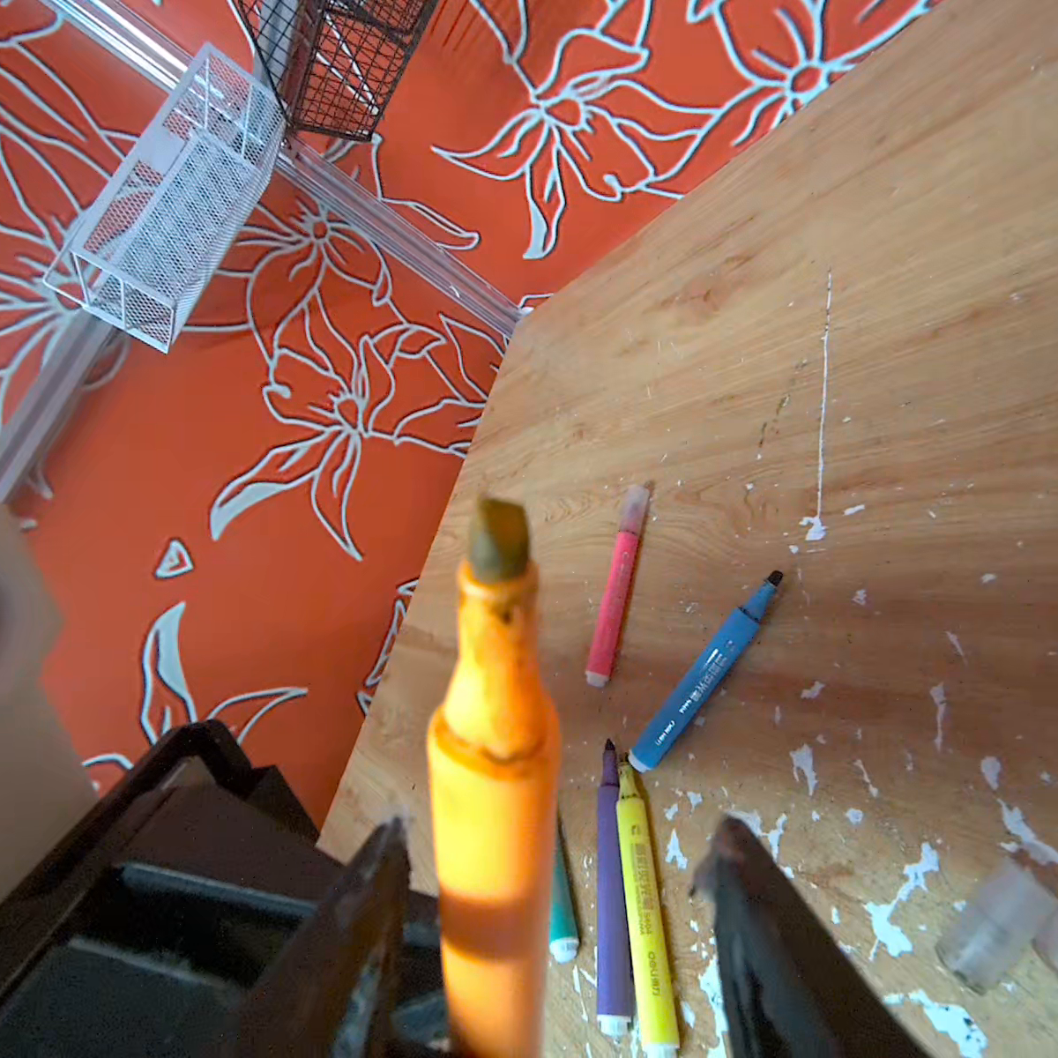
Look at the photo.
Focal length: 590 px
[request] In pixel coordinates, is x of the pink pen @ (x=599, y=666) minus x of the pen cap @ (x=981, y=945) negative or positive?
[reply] negative
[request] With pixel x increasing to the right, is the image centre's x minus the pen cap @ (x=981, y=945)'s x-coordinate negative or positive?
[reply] negative
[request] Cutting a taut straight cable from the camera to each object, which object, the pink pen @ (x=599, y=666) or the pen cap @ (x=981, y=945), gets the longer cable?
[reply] the pink pen
